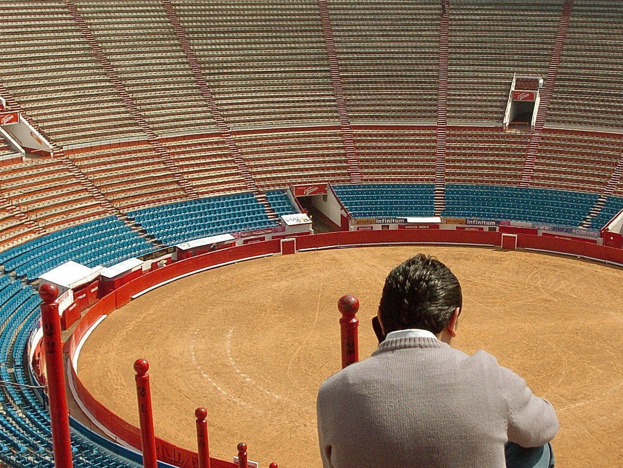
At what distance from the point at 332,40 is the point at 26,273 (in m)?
20.5

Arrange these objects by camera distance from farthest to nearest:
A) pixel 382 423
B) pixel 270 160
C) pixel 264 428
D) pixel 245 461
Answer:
pixel 270 160 > pixel 264 428 > pixel 245 461 > pixel 382 423

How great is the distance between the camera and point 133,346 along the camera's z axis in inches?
1110

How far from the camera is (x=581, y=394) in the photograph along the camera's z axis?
23870mm

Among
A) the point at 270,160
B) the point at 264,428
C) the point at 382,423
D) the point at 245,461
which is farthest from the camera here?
the point at 270,160

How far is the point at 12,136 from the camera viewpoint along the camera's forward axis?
38.2m

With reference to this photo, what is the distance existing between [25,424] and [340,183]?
20.8 m

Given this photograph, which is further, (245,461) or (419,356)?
(245,461)

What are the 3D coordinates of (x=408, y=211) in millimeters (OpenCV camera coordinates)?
(3991, -919, 38910)

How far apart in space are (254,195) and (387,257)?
6.57m

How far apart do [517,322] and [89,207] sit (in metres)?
16.7

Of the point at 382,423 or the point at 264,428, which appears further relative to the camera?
the point at 264,428

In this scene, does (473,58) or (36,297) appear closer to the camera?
(36,297)

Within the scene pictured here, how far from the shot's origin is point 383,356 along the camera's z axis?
13.1 ft

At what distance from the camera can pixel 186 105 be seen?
1669 inches

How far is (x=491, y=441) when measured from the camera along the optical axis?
3.89 metres

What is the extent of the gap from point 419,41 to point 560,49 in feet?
22.1

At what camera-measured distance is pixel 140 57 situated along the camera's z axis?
43.8 metres

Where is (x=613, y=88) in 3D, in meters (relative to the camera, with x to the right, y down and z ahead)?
(13.59, -6.56, 41.94)

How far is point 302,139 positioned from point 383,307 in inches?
1490

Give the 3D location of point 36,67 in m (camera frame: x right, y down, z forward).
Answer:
(-11.49, -6.97, 41.53)

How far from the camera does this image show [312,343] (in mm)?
27748

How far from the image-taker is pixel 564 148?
40146 millimetres
